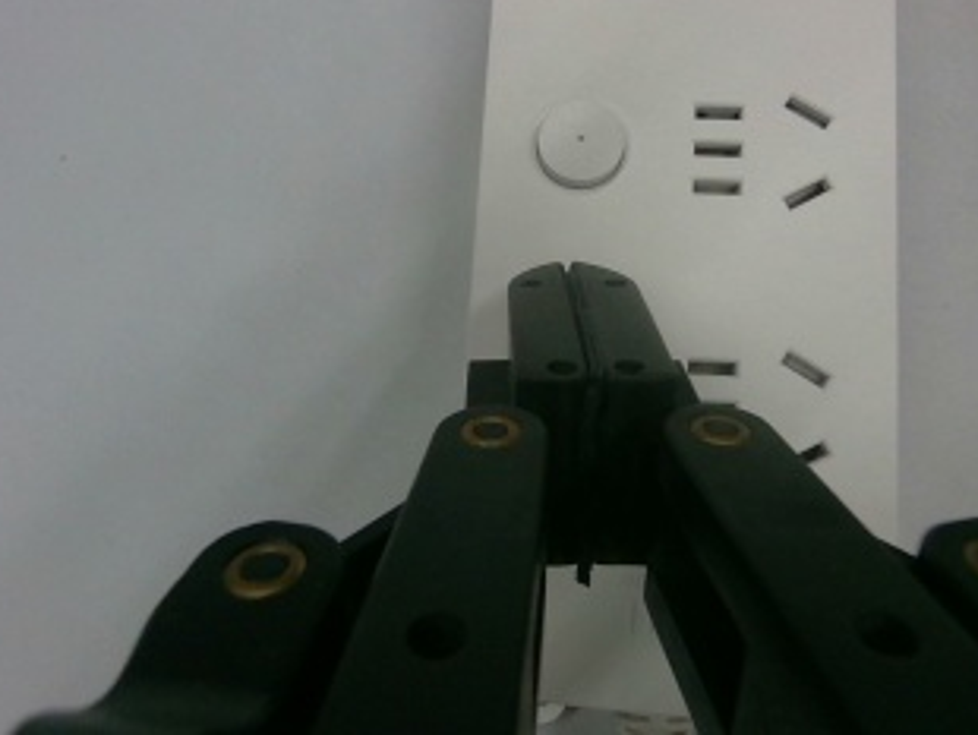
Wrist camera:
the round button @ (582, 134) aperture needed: 0.015 m
